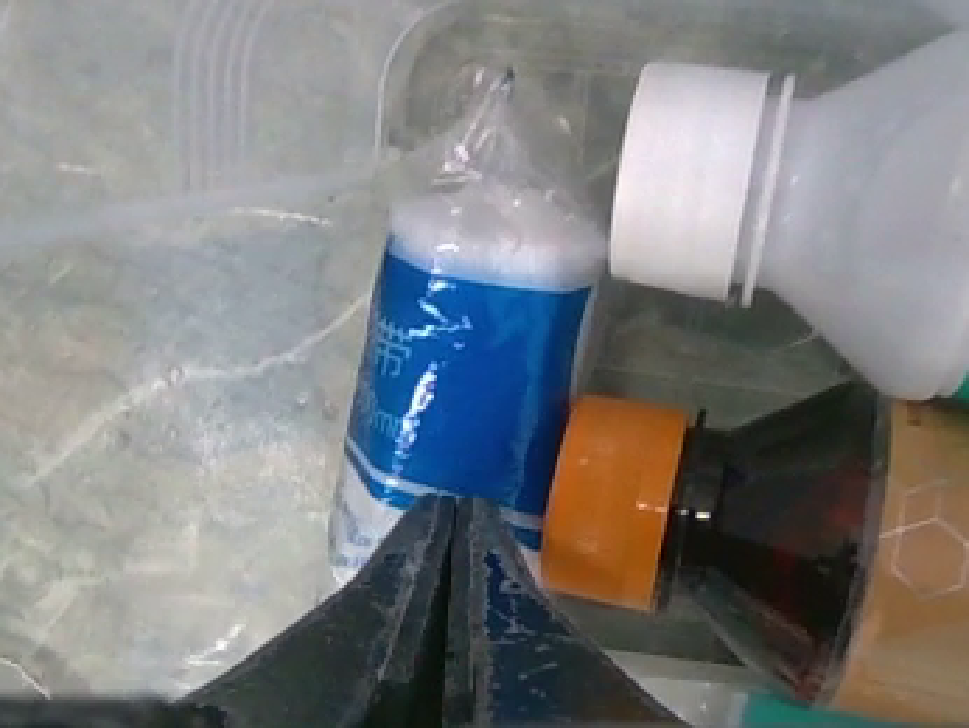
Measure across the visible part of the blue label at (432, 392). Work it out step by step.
Actual span ≈ 2.9 cm
Opposite edges: (361, 378), (564, 419)
Apparent span = √((564 − 361)² + (419 − 378)²) = 207 px
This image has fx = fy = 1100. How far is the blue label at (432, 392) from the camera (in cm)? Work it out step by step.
Distance from the camera = focal length × actual span / apparent span = 1100 × 2.9 / 207 = 15.4 cm
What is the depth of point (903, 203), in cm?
12.4
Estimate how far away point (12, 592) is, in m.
0.215
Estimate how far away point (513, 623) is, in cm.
9.8
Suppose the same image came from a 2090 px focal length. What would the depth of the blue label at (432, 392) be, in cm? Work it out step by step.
Distance from the camera = focal length × actual span / apparent span = 2090 × 2.9 / 207 = 29.3 cm
